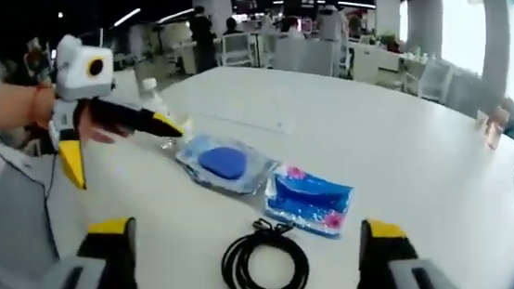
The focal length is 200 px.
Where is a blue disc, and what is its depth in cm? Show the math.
Location: (227, 162)
Endpoints: (199, 163), (245, 163)
Size in the image = 245 - 199 = 46 px
Physical size ~ 9.5 cm
Depth = focal length * physical size / size in the image = 200 * 9.5 / 46 = 41.3 cm
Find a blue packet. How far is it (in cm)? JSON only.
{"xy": [303, 199], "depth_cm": 28.8}
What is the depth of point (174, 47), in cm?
434.0
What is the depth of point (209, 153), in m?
0.42
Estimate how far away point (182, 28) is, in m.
5.17
